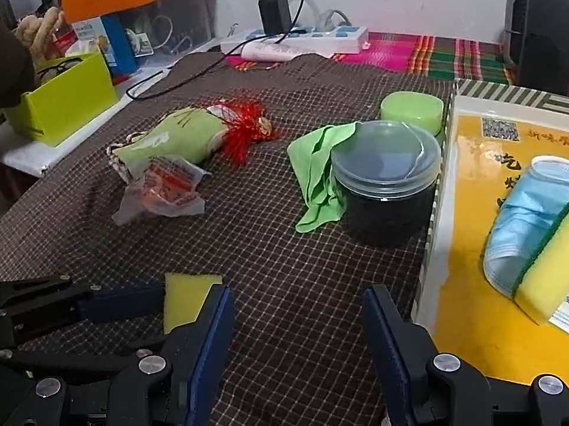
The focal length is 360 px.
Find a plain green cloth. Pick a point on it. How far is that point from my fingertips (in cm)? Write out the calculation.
Where the fingertips would meet: pixel (297, 302), depth ≈ 12.9 cm
Plain green cloth: pixel (308, 152), depth ≈ 27.2 cm
Forward = object depth - fingertip depth = 27.2 - 12.9 = 14.3 cm
Right of the fingertips ≈ 0.9 cm
Down from the fingertips ≈ -7.5 cm
Straight-line distance = sqrt(forward^2 + right^2 + down^2) = sqrt(14.3^2 + 0.9^2 + (-7.5)^2) = 16.2 cm
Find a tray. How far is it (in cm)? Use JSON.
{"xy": [498, 126], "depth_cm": 31.0}
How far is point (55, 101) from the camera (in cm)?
45.1
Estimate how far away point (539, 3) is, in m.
0.32
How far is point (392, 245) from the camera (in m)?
0.23
